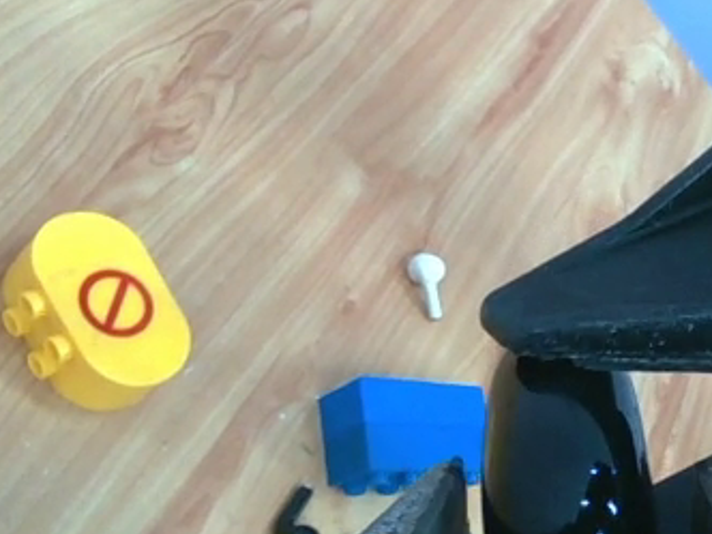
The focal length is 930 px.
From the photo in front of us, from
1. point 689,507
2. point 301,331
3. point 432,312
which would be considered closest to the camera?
point 689,507

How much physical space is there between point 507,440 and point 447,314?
33.9cm

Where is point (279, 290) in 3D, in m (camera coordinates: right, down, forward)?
(-0.030, 0.011, 0.413)

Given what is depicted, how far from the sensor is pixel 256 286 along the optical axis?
0.41 m

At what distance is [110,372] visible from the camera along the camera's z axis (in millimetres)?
326

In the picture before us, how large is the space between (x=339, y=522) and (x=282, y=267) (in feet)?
0.37

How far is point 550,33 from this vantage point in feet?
1.99

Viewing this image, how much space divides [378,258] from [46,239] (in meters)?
0.16

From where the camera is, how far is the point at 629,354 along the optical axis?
12.0 cm

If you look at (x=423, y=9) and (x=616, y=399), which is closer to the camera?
(x=616, y=399)

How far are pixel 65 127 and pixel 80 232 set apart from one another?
0.220ft

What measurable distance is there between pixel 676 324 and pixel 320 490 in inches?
11.30

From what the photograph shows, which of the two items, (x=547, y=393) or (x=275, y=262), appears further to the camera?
(x=275, y=262)

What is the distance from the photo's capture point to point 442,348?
1.479 ft

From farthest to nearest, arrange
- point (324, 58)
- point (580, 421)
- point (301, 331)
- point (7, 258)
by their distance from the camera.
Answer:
point (324, 58)
point (301, 331)
point (7, 258)
point (580, 421)

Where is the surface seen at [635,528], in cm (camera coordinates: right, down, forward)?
(3.7, 3.5, 11.7)

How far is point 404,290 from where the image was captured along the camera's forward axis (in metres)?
0.45

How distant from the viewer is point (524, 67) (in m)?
0.58

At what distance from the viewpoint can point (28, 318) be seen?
0.33 m

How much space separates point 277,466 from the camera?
0.38 meters

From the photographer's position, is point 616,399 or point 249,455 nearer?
point 616,399

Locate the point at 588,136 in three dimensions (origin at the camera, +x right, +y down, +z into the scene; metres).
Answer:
(0.148, -0.085, 0.590)

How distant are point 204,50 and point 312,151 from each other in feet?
0.20
